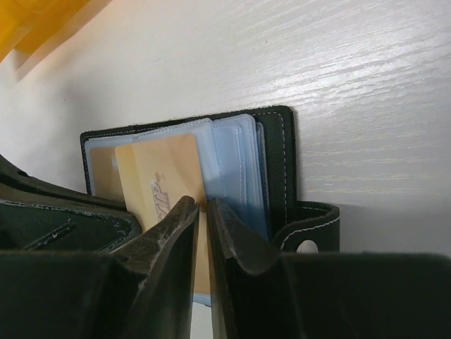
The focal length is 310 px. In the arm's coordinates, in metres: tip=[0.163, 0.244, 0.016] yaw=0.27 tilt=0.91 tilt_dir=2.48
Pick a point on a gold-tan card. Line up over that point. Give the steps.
Gold-tan card: at (157, 162)
Where the gripper would land: (207, 203)
Gap right in the image: about -0.034 m
Gap up in the image: about 0.017 m
Image right, in the arm's axes = (cos(yaw), sin(yaw)) = (cos(0.27), sin(0.27)) = (0.964, 0.267)
Image up, in the arm's axes = (-sin(yaw), cos(yaw)) = (-0.267, 0.964)
Move = gap right * image right + gap up * image up = -0.034 * (0.964, 0.267) + 0.017 * (-0.267, 0.964) = (-0.037, 0.007) m
New position = tip + move = (0.163, 0.244) + (-0.037, 0.007) = (0.126, 0.251) m
Distance to move = sqrt((-0.037)^2 + 0.007^2) = 0.038 m
Lined up already (within 0.02 m)? 0.038 >= 0.02, so no
